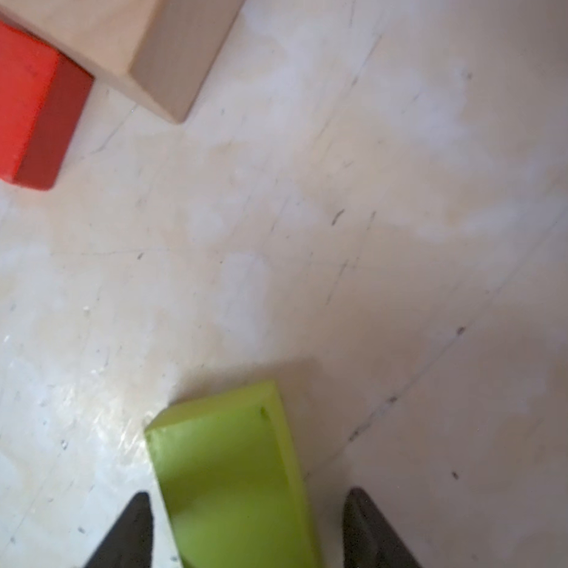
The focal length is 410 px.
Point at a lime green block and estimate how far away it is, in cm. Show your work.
Pixel: (217, 440)
Edge pixels: (179, 552), (310, 517)
Size in the image = √((310 - 179)² + (552 - 517)²) = 136 px
True size ≈ 3.1 cm
Depth = focal length · true size / size in the image = 410 · 3.1 / 136 = 9.3 cm
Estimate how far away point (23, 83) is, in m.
0.09
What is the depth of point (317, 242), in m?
0.10
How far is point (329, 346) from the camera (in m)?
0.10
